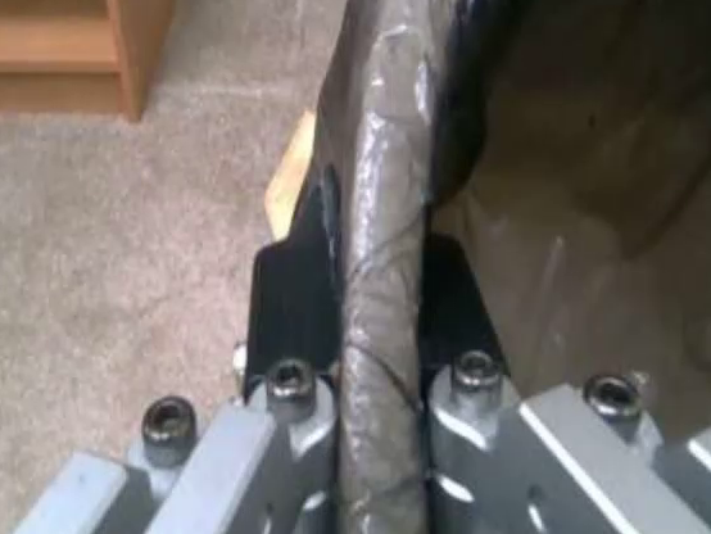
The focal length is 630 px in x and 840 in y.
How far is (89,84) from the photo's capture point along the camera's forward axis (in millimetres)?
778

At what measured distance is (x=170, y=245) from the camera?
2.229 ft

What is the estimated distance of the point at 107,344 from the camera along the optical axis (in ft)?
2.004

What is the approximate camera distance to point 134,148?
759mm

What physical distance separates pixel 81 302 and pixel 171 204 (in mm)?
134

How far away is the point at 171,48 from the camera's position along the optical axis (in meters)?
0.873

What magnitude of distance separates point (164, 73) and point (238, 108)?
0.411 ft

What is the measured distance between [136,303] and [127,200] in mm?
122

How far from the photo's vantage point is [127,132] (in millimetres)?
774

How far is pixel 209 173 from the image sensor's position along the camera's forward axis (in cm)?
74.2

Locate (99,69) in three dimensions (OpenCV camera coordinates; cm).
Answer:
(-32.9, -18.9, 76.1)

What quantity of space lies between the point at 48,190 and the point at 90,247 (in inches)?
3.91

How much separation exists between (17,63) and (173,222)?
0.285 m

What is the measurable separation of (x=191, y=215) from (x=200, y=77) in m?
0.203

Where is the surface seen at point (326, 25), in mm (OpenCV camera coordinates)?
(-45, -270, 917)

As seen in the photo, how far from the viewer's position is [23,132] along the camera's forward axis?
2.513ft

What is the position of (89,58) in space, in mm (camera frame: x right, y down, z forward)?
(-342, -199, 758)

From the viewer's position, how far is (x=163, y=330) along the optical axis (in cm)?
62.3
